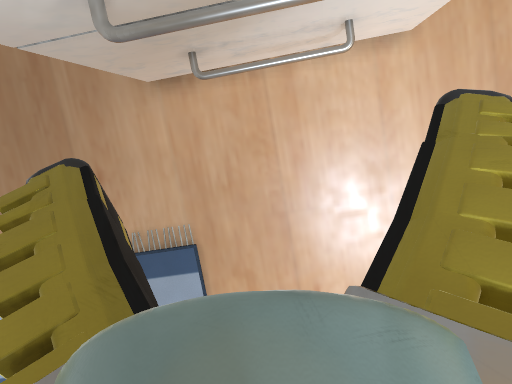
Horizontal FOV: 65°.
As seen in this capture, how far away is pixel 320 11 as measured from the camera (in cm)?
42.4

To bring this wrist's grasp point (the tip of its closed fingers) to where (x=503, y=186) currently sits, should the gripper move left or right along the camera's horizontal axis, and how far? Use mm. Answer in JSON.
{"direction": "right", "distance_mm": 47}

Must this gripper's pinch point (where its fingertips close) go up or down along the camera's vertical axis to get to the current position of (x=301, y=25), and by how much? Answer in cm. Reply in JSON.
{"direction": "up", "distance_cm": 19.3}

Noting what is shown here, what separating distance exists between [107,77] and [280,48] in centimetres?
33.5

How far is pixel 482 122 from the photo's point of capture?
0.089 m

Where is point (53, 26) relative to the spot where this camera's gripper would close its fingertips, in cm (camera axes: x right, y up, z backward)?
(-16.5, 12.9, -20.4)

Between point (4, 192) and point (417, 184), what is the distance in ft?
2.899

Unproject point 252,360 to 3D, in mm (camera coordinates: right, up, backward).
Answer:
(0, -17, -40)

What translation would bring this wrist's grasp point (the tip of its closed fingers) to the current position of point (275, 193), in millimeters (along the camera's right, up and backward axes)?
(34, -7, -623)

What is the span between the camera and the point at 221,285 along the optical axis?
30.87 inches

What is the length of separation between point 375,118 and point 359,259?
0.853 ft

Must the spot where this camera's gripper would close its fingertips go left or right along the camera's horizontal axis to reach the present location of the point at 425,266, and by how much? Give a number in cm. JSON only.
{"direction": "right", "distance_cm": 2.6}

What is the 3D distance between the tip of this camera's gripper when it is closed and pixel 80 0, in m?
0.240

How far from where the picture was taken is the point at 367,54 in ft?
2.245

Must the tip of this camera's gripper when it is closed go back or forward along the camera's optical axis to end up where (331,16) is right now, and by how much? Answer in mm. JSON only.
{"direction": "forward", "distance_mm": 337}

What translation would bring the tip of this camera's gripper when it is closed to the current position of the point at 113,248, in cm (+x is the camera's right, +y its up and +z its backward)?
(-3.2, -1.6, 3.2)

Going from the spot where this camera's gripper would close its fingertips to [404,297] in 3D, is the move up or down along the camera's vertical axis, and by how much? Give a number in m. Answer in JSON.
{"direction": "down", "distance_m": 0.020}

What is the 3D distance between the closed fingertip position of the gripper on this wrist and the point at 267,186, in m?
0.623

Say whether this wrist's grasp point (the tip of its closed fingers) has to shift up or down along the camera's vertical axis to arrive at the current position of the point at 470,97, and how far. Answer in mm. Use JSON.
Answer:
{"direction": "up", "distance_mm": 19}

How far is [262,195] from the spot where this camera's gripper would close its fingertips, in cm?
62.7
